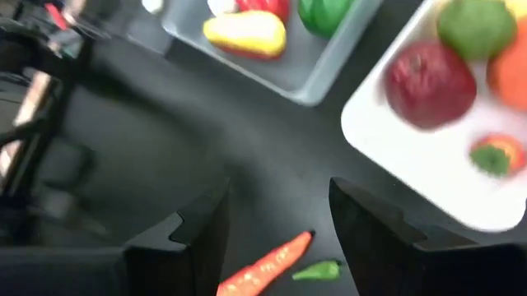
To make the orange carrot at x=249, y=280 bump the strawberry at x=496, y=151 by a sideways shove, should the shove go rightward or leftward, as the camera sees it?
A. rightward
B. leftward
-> A
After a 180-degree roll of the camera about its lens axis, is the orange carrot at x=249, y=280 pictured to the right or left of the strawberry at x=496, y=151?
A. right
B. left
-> A
